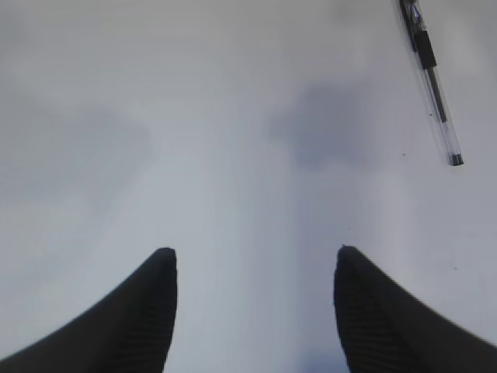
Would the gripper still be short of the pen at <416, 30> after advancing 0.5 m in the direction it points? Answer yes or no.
No

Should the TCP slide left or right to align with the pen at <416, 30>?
Right

